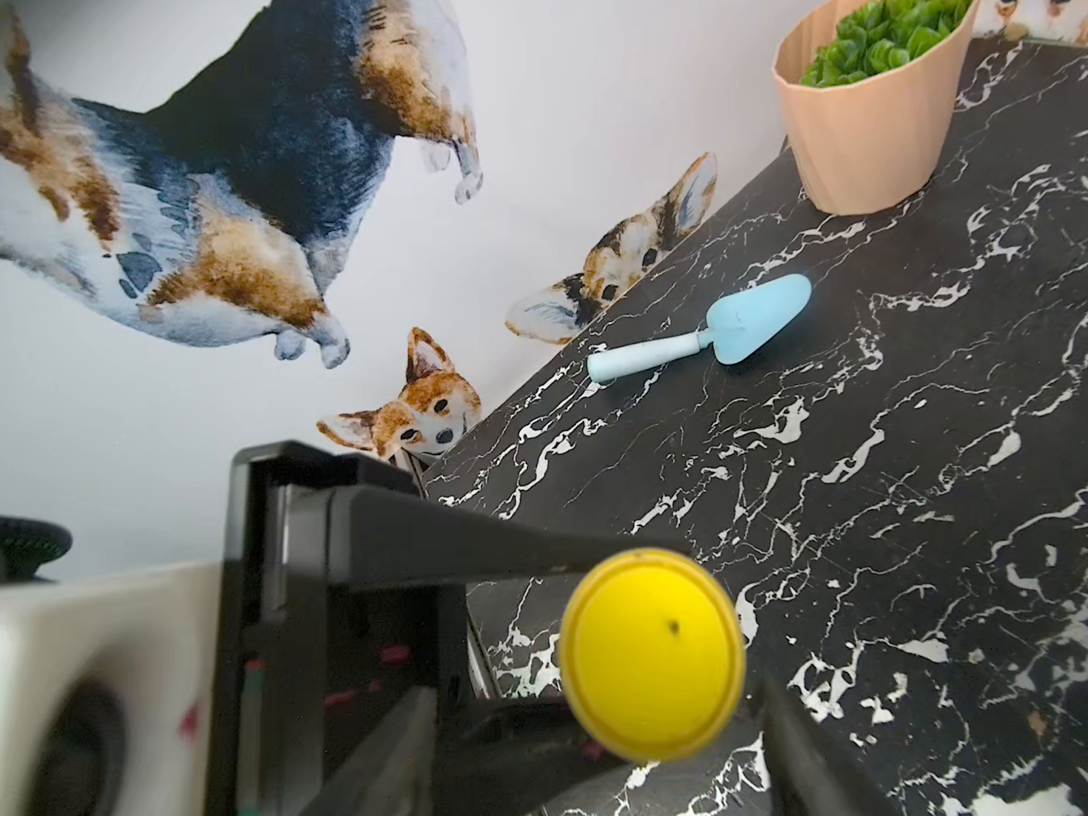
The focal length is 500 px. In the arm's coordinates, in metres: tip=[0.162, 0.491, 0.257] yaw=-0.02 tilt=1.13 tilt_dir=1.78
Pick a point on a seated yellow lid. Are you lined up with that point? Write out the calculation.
Seated yellow lid: at (652, 645)
Spot straight below the gripper: (603, 714)
Gap right in the picture ≈ 0.013 m
Gap up in the picture ≈ 0.009 m
Picture right, in the arm's axes = (cos(yaw), sin(yaw)) = (cos(-0.02), sin(-0.02)) = (1.000, -0.020)
Picture up, in the arm's axes = (-sin(yaw), cos(yaw)) = (0.020, 1.000)
Move = gap right × picture right + gap up × picture up = 0.013 × (1.000, -0.020) + 0.009 × (0.020, 1.000) = (0.013, 0.009) m
Target = tip + move = (0.162, 0.491) + (0.013, 0.009) = (0.175, 0.500) m
Distance to move = √(0.013² + 0.009²) = 0.016 m
Lined up (within 0.02 m)? 0.016 < 0.02, so yes
